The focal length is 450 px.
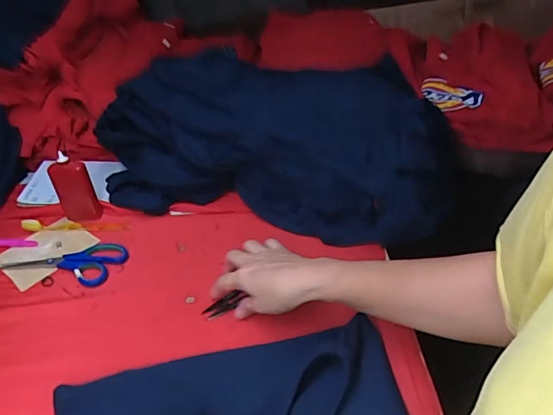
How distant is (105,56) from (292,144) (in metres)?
0.607

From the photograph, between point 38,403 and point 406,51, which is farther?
point 406,51

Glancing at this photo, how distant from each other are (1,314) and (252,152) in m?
0.406

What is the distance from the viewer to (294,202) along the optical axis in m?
0.664

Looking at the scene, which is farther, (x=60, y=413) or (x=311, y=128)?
(x=311, y=128)

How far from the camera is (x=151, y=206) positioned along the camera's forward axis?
705mm

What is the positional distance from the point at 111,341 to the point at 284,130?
0.376 metres

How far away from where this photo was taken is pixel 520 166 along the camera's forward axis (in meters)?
0.945

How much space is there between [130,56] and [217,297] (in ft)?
2.475

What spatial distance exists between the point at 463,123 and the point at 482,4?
40.5cm

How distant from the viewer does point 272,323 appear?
20.31 inches

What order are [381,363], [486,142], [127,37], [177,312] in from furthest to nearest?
[127,37] → [486,142] → [177,312] → [381,363]

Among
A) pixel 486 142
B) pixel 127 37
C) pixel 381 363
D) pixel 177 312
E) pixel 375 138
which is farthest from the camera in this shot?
pixel 127 37

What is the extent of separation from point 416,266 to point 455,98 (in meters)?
0.618

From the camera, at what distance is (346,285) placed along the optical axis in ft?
1.451

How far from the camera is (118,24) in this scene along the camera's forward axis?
41.73 inches

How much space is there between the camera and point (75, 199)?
0.710 meters

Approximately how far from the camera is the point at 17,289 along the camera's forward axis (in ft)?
2.030

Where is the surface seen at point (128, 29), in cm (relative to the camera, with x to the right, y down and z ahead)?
(-36.7, -44.0, 108.9)

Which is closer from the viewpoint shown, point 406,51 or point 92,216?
point 92,216

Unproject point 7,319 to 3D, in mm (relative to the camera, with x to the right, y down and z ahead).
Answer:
(-350, 146, 571)

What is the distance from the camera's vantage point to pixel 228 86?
701 mm

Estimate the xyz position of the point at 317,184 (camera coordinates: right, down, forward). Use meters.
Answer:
(0.058, -0.032, 0.642)
